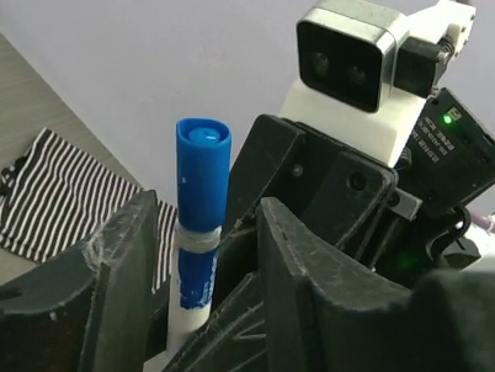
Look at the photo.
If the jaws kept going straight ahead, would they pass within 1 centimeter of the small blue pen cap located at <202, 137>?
no
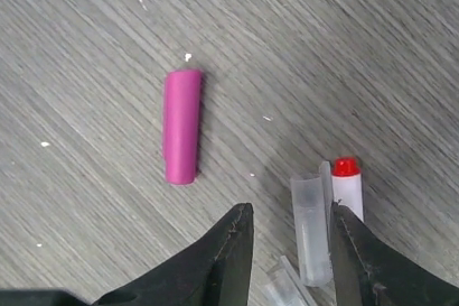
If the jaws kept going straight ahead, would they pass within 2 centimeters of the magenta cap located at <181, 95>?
no
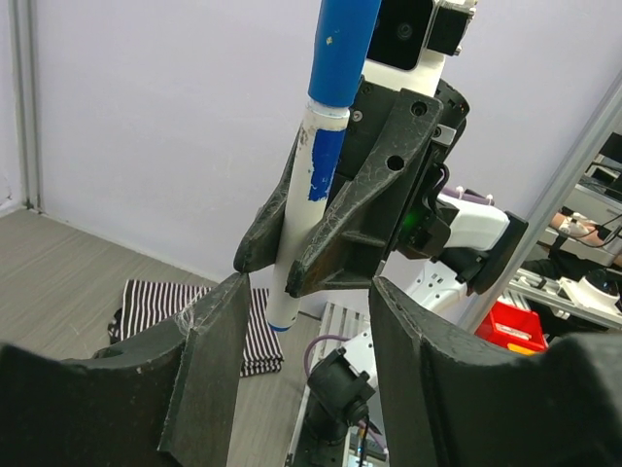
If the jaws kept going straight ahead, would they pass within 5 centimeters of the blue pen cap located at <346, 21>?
no
